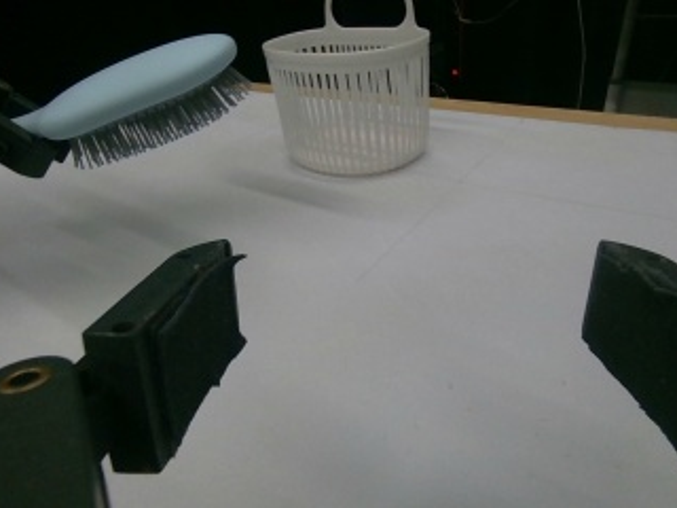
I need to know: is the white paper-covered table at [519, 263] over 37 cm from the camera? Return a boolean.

False

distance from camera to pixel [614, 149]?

I'd say 34.9 cm.

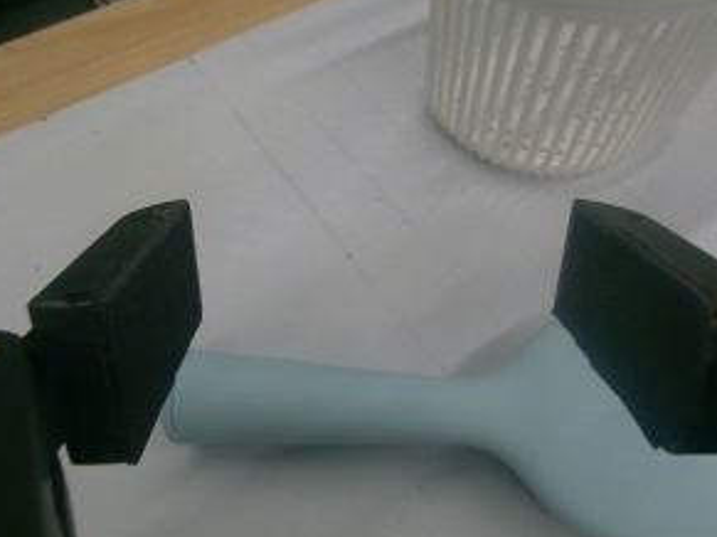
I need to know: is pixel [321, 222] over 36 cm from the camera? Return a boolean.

False

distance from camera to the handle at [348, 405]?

I'd say 16.3 cm.

